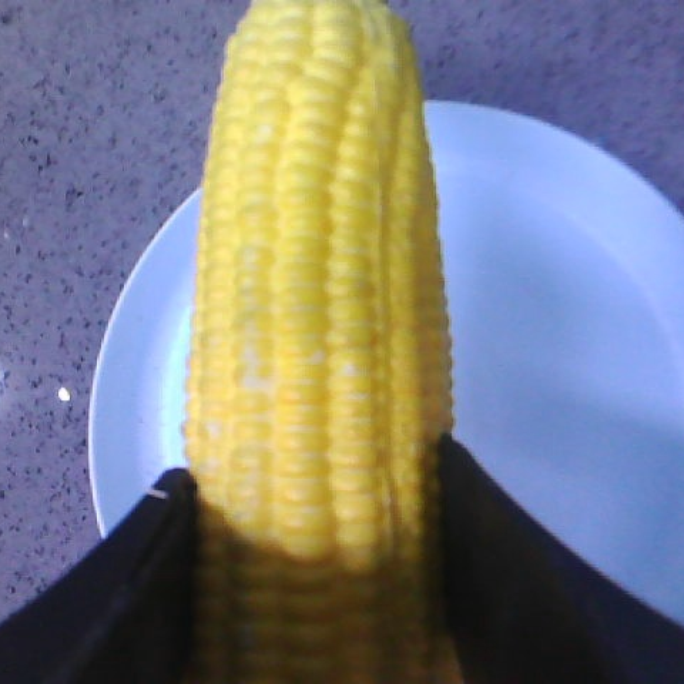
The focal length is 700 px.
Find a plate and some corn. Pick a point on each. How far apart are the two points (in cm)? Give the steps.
Plate: at (599, 371), depth ~ 19.2 cm
Corn: at (317, 315), depth ~ 10.5 cm
Difference across the image ~ 7.9 cm
Depth difference = 19.2 - 10.5 = 8.7 cm
Distance = sqrt(difference across the image**2 + depth difference**2) = sqrt(7.9**2 + 8.7**2) = 11.8 cm
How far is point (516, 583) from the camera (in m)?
0.09
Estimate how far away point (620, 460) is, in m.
0.19
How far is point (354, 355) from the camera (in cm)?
10.4
